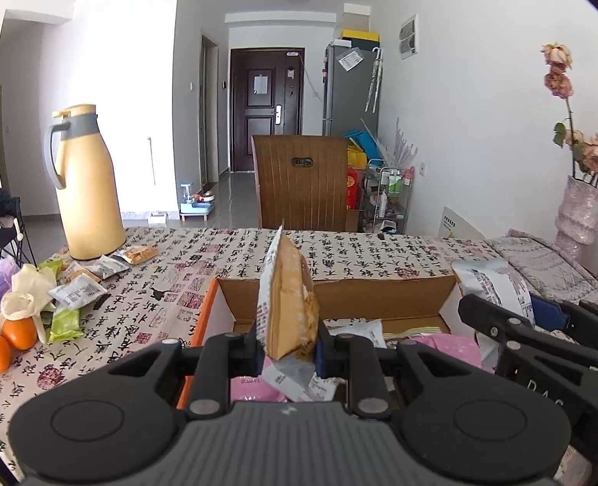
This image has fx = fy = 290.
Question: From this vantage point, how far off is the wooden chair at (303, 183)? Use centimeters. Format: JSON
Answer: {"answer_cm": 111.1}

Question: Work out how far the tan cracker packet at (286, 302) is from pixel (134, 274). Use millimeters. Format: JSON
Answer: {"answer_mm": 435}

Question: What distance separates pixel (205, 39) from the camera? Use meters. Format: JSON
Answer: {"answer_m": 2.745}

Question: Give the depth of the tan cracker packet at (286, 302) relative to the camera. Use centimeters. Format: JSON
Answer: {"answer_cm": 10.5}

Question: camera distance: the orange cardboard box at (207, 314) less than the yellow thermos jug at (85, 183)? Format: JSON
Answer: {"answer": true}

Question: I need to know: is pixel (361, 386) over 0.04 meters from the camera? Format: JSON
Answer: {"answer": true}

